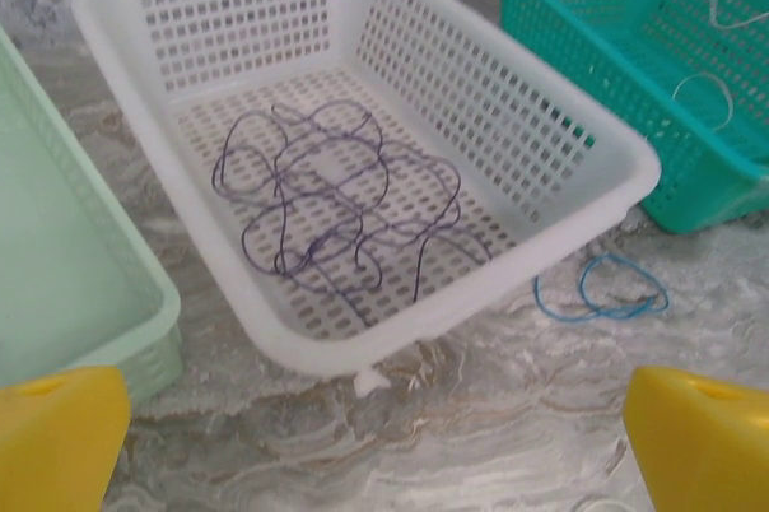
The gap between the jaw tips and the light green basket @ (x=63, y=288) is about twenty-nine centimetres.
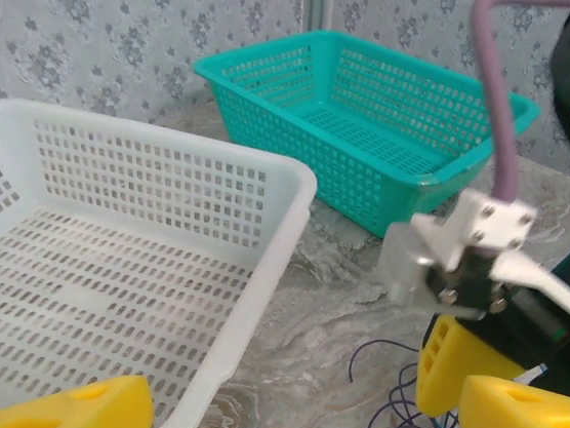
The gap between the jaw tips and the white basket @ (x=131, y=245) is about thirty-five centimetres.
